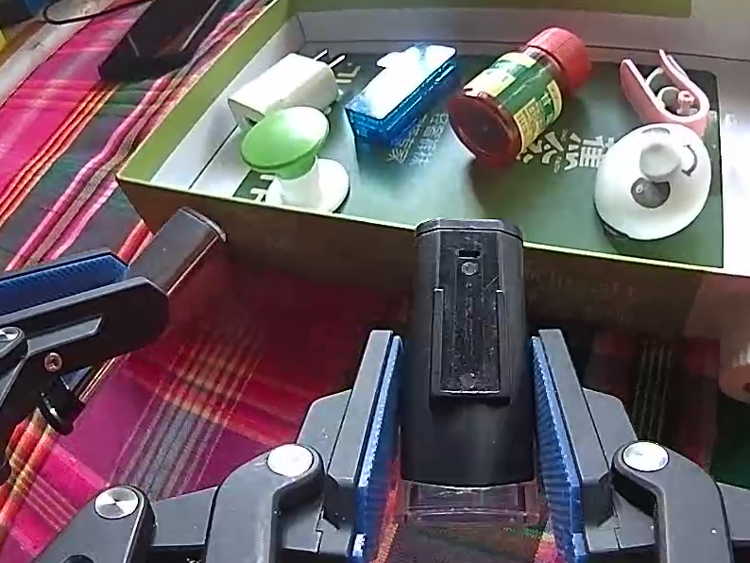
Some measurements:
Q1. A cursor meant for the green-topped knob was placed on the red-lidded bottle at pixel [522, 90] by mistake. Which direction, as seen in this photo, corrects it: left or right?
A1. Left.

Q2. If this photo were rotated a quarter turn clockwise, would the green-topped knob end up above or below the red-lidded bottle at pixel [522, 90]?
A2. Above.

